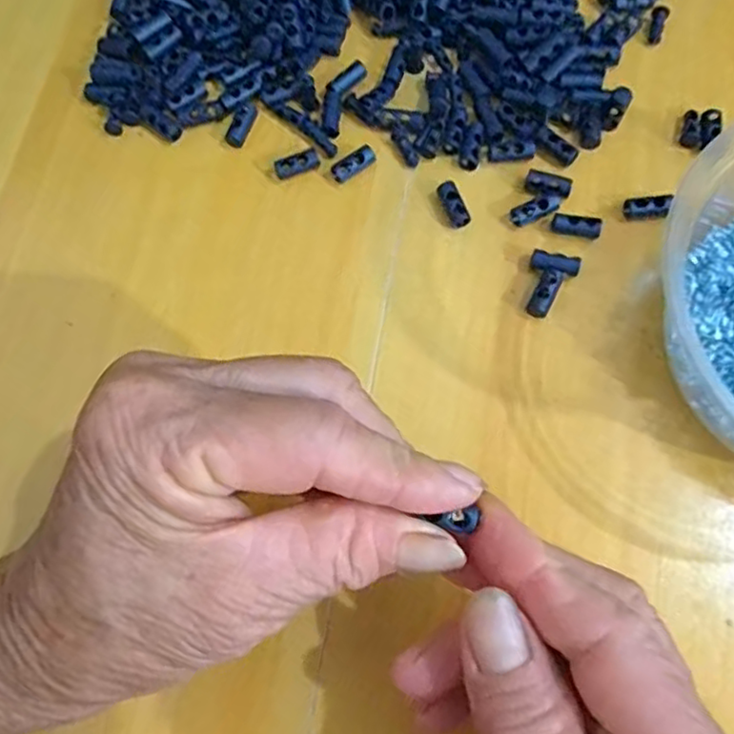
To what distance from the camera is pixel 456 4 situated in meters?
0.278

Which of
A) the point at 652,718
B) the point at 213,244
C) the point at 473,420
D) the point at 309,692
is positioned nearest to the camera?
the point at 652,718

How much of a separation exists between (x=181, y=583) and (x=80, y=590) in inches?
0.86

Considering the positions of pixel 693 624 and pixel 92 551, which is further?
pixel 693 624

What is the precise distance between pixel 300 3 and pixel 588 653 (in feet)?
0.877

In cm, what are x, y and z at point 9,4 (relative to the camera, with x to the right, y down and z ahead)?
(-16.7, -16.9, 30.3)

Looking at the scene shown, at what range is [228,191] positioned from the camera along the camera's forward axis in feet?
0.883

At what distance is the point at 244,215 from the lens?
0.867 ft

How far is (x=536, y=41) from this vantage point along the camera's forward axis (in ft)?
0.886

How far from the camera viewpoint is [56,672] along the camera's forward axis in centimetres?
15.0

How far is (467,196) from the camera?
26.2 cm

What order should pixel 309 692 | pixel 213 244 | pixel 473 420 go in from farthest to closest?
pixel 213 244 > pixel 473 420 > pixel 309 692

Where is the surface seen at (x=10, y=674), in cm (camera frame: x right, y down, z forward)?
(-8.5, 7.3, 15.5)

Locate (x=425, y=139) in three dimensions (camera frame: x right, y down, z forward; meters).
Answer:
(0.024, -0.094, 0.268)

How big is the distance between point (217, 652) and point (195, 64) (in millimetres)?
236

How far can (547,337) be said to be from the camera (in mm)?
244

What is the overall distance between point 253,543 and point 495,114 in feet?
0.667

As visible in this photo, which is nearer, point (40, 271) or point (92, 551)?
point (92, 551)

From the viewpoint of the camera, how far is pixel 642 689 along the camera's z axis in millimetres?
136

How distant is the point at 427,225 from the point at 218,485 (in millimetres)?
155

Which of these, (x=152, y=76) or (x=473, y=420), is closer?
(x=473, y=420)

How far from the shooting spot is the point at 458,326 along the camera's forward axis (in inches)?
9.71

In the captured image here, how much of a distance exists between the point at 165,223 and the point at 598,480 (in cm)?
19.3
